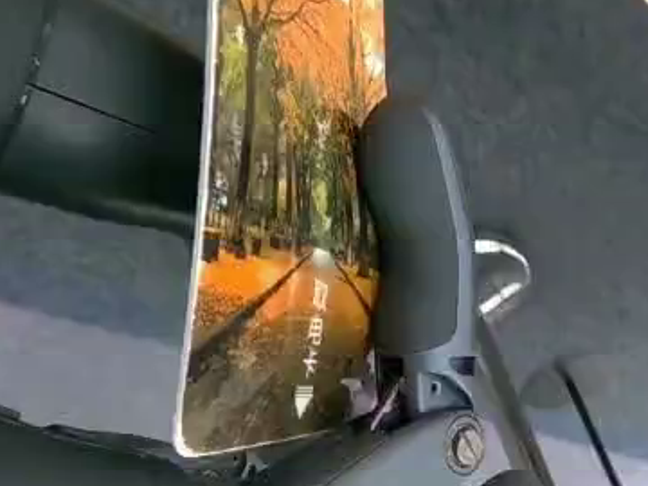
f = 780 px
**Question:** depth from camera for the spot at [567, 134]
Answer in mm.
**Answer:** 1419 mm

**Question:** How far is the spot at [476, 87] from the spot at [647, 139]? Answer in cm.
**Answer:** 41.8 cm

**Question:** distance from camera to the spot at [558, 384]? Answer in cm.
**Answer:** 211.5 cm

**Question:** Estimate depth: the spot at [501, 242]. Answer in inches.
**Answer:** 62.7 in

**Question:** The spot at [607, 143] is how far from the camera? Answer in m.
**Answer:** 1.465 m

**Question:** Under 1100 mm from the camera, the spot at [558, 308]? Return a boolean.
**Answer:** false

